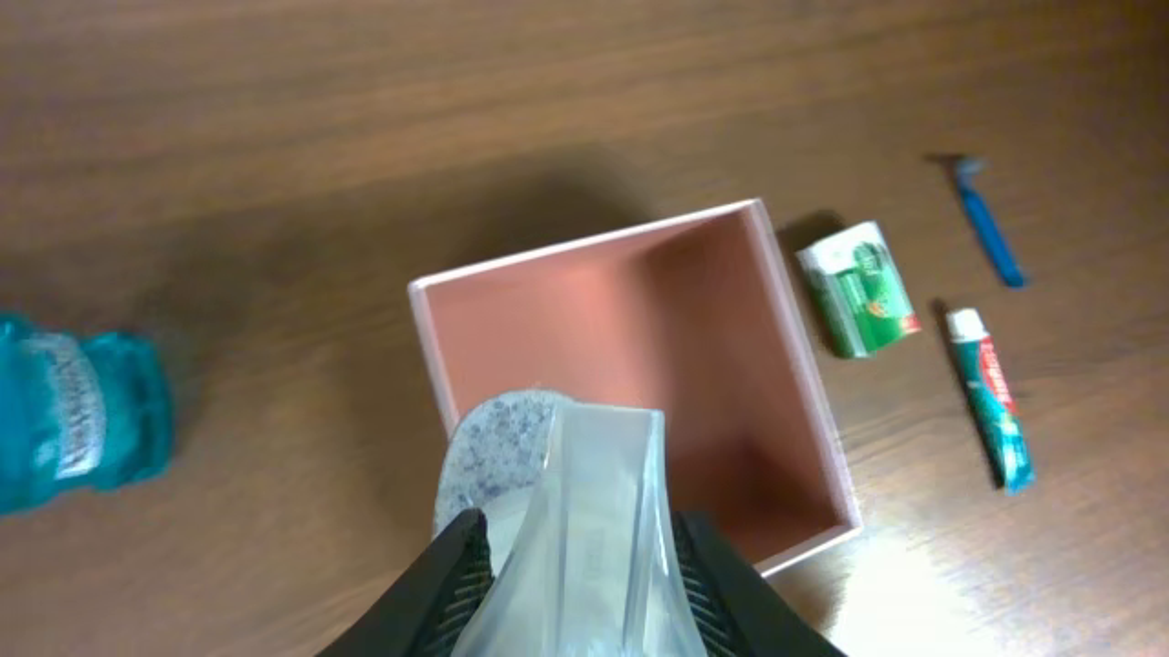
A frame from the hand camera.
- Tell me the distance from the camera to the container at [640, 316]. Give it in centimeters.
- about 40.5 centimeters
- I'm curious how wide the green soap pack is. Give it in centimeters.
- about 5.9 centimeters
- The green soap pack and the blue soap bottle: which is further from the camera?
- the green soap pack
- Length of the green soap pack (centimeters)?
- about 8.6 centimeters
